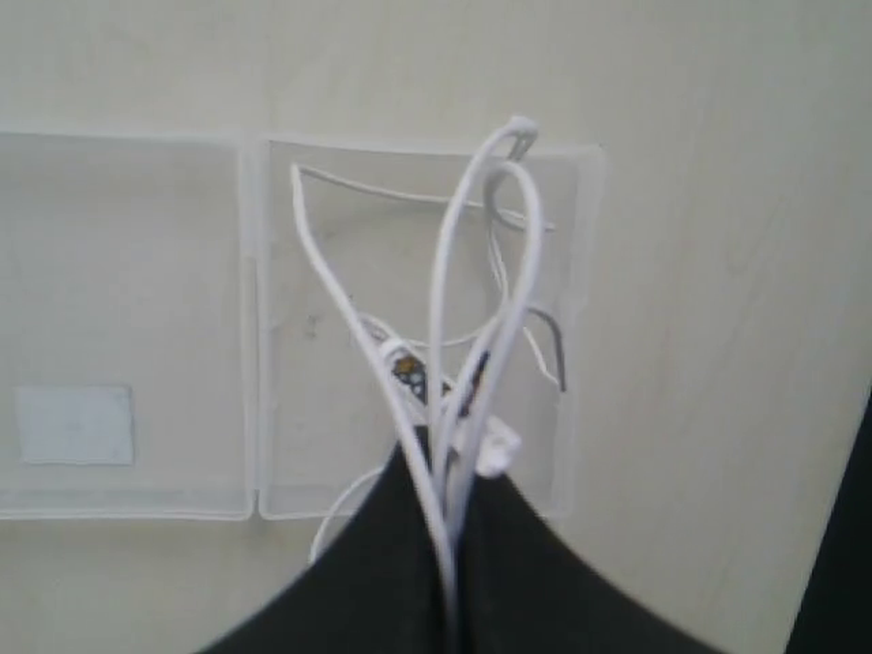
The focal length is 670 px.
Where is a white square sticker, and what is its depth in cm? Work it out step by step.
Pixel: (76, 424)
Edge pixels: (74, 386), (74, 465)
Apparent span = 465 - 386 = 79 px
Actual span ~ 2.5 cm
Distance = focal length * actual span / apparent span = 670 * 2.5 / 79 = 21.2 cm
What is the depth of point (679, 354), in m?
0.213
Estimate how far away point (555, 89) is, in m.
0.190
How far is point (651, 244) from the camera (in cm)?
20.3
